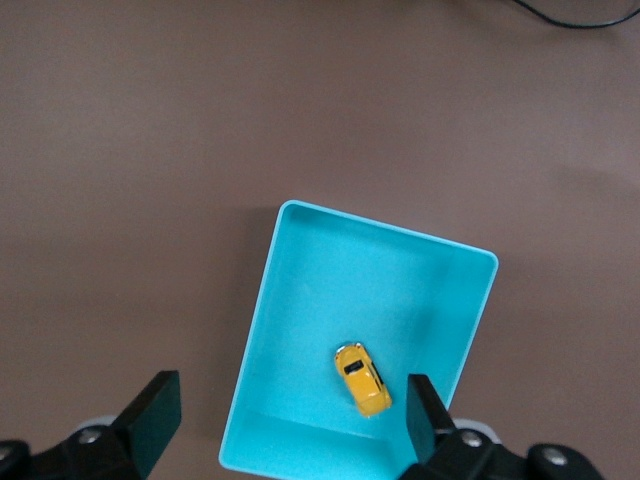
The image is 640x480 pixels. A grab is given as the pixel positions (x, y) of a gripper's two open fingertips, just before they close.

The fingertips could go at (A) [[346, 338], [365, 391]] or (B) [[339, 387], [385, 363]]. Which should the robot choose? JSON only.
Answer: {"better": "B", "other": "finger_hits_object"}

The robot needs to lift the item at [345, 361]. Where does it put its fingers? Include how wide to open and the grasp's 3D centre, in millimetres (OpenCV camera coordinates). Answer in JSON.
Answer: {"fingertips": [[341, 386], [383, 364]], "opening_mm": 64, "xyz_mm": [55, 183, 528]}

